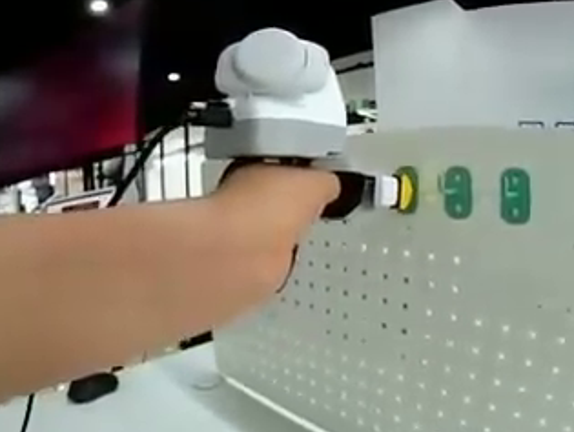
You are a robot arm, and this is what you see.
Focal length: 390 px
Relative to the point at (558, 221), the point at (478, 61) is further back by 2.163m.
Looking through the camera, the point at (239, 119) is about 0.206m away.
The real-world distance between the pegboard at pixel (540, 334) and the point at (558, 221) is approximately 0.093m.
Depth-wise, of the point at (252, 245) and the pegboard at pixel (540, 334), the nearer is the point at (252, 245).
